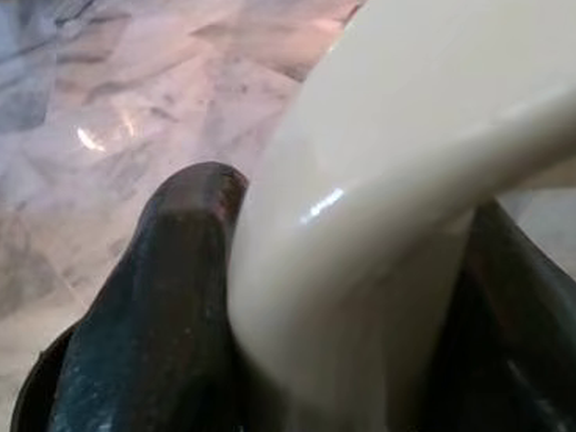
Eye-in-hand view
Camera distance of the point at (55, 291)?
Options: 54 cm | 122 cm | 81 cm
122 cm
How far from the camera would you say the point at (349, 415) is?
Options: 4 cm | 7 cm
7 cm
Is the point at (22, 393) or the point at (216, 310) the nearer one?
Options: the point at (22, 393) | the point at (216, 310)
the point at (216, 310)
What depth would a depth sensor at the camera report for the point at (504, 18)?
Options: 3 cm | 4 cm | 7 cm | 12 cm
7 cm
